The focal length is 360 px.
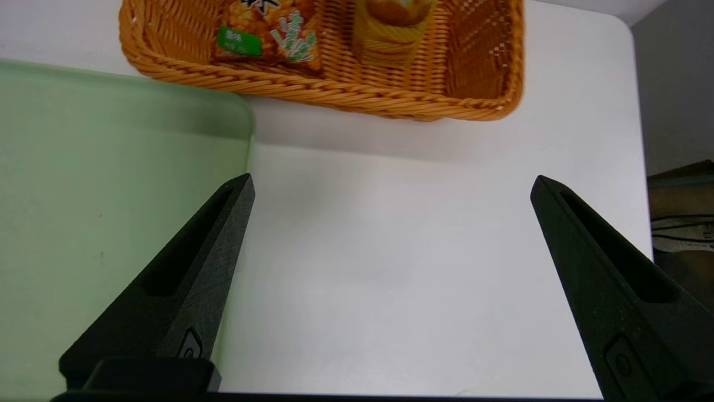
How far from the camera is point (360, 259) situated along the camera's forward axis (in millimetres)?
323

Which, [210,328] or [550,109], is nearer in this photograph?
[210,328]

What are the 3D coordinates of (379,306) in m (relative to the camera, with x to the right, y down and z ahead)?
(0.017, 0.090, 0.317)

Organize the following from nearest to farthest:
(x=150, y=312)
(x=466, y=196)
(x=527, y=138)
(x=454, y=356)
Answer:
(x=150, y=312) → (x=454, y=356) → (x=466, y=196) → (x=527, y=138)

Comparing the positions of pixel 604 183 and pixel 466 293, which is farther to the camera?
pixel 604 183

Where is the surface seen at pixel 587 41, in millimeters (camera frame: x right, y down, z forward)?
(262, -187, 413)

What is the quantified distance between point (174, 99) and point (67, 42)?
11.0 cm

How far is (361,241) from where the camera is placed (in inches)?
12.87

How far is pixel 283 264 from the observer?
0.31m

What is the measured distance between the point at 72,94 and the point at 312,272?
263 mm

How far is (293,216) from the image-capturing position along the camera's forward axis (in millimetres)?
323

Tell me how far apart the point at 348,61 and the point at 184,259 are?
303 mm

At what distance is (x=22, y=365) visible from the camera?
0.883 ft

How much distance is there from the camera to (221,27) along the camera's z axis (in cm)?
29.0

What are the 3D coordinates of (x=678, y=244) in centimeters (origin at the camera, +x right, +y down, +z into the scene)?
(103.6, 13.3, 116.5)

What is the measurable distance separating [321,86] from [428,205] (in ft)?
0.50

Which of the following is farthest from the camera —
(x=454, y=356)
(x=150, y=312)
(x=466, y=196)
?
(x=466, y=196)

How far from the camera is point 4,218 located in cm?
28.7

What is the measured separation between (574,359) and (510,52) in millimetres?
280

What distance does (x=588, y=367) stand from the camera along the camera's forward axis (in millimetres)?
332

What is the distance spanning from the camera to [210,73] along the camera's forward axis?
0.25 meters

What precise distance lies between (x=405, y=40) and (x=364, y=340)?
25.6 centimetres
